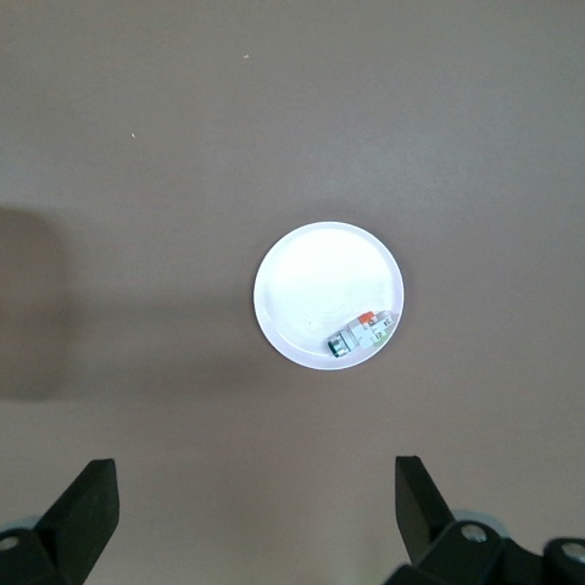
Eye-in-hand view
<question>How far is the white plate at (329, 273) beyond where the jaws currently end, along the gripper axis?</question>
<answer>Roughly 433 millimetres.</answer>
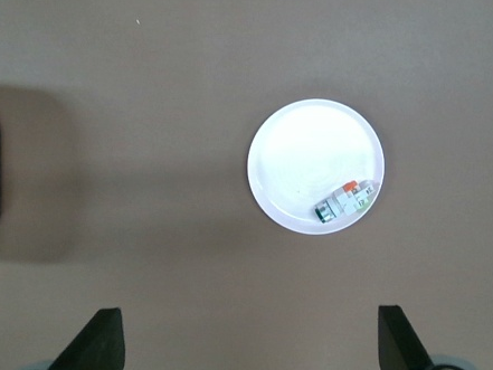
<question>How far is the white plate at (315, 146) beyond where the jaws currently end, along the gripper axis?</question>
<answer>Roughly 436 millimetres.</answer>
